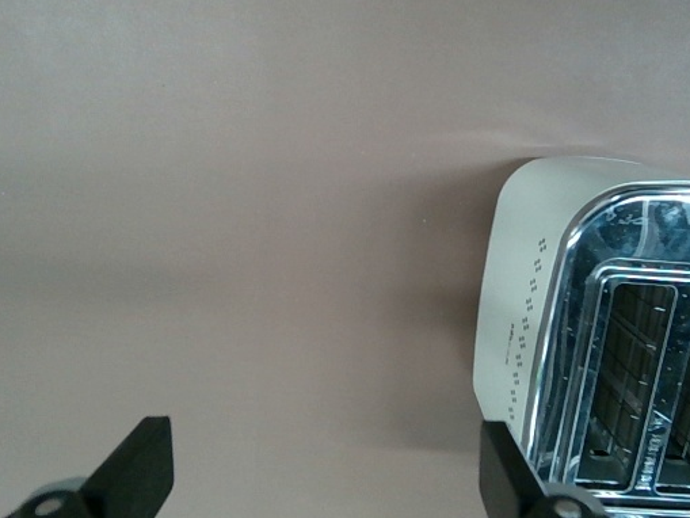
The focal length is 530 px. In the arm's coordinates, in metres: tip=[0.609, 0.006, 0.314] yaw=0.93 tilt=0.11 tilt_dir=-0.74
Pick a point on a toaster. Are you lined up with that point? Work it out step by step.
Toaster: at (655, 380)
Where the gripper would land: (353, 228)
Error right in the picture ≈ 0.185 m
Error up in the picture ≈ -0.059 m
Picture right, in the arm's axes = (cos(yaw), sin(yaw)) = (cos(0.93), sin(0.93)) = (0.598, 0.802)
Picture up, in the arm's axes = (-sin(yaw), cos(yaw)) = (-0.802, 0.598)
Move = error right · picture right + error up · picture up = 0.185 · (0.598, 0.802) + (-0.059) · (-0.802, 0.598) = (0.158, 0.113) m
New position = tip + move = (0.609, 0.006) + (0.158, 0.113) = (0.767, 0.119) m
Distance to move = √(0.158² + 0.113²) = 0.194 m
Lined up (within 0.02 m)? 0.194 ≥ 0.02, so no
